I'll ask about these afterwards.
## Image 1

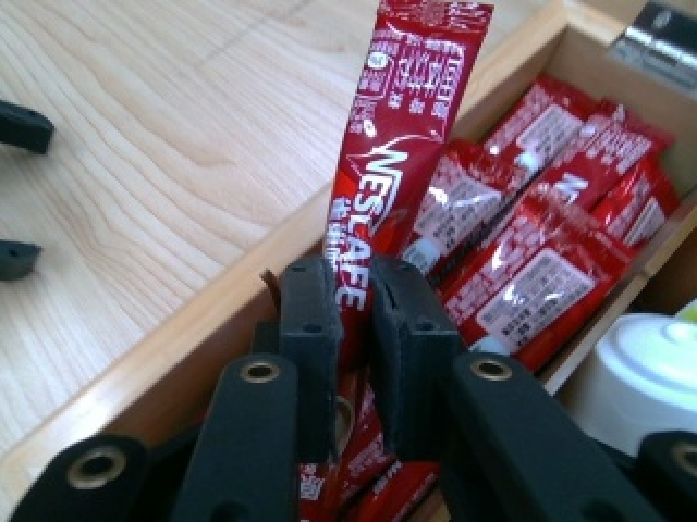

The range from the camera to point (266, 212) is 22.2 centimeters.
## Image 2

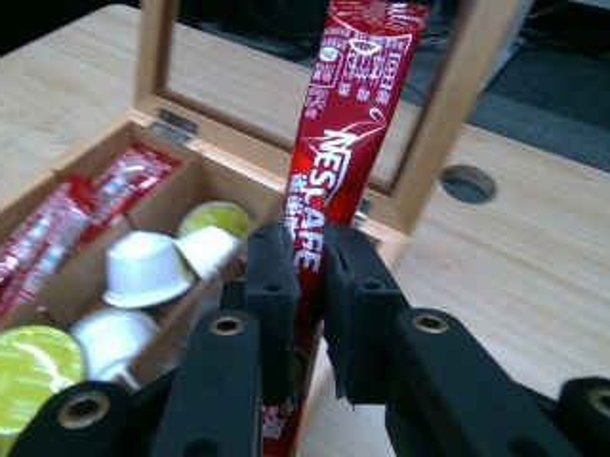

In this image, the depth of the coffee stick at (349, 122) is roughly 9.7 centimeters.
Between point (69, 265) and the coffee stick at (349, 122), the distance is 19.4 centimeters.
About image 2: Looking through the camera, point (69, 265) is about 22.1 centimeters away.
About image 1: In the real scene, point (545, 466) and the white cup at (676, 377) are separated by 8.5 centimeters, point to point.
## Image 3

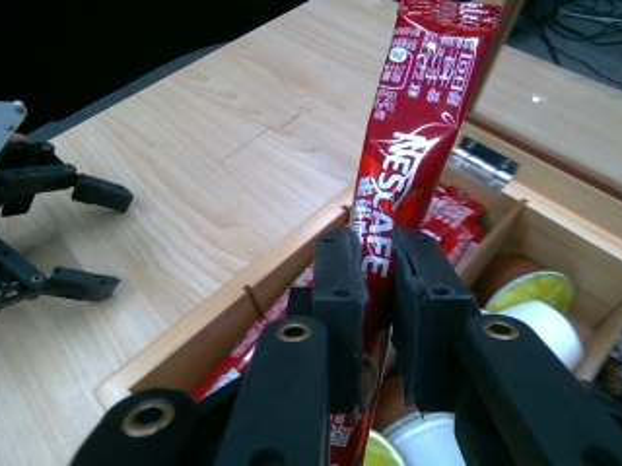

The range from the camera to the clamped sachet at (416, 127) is 9.5 centimeters.
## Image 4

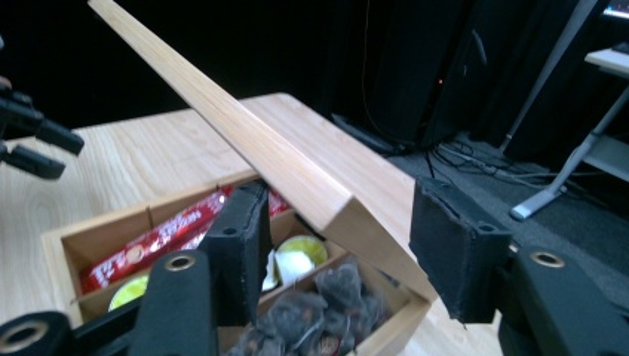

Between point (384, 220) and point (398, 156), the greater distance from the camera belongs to point (398, 156).
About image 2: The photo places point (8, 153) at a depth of 37.6 centimeters.
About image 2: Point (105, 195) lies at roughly 27.6 centimeters from the camera.
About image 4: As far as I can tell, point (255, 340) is 23.5 centimeters from the camera.
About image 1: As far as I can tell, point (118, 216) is 22.1 centimeters from the camera.
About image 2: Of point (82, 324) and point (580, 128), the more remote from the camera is point (580, 128).
